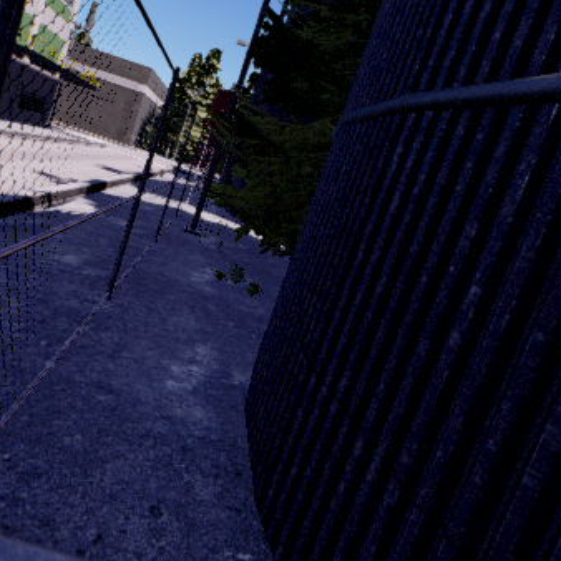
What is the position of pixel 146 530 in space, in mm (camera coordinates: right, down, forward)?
(-826, 1494, 3266)

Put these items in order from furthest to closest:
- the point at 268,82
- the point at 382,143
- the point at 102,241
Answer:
1. the point at 268,82
2. the point at 102,241
3. the point at 382,143

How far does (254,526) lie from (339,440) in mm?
1080

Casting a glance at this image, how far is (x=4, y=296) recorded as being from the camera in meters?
5.82

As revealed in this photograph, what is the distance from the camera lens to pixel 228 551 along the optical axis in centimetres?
339

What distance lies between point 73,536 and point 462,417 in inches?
86.0

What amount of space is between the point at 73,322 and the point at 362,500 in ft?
13.4

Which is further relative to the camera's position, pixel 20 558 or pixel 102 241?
pixel 102 241

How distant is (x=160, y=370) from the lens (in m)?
5.46

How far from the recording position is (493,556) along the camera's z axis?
6.86ft

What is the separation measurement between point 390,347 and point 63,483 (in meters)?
2.20

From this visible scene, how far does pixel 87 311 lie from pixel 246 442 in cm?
274

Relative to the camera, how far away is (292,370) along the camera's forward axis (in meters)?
4.06

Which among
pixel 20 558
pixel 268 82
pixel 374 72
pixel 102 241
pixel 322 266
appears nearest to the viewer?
pixel 20 558

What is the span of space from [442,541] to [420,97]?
2286 mm

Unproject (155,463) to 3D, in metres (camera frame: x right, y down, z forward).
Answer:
(-0.94, 1.33, 3.92)

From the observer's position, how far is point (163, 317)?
278 inches

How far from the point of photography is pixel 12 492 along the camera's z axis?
3.09 metres

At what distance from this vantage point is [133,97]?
6913 centimetres

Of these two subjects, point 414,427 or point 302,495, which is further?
point 302,495

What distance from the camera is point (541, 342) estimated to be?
2087 mm

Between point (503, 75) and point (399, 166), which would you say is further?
point (399, 166)

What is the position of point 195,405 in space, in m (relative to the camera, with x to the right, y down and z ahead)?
(-0.83, 1.15, 5.03)
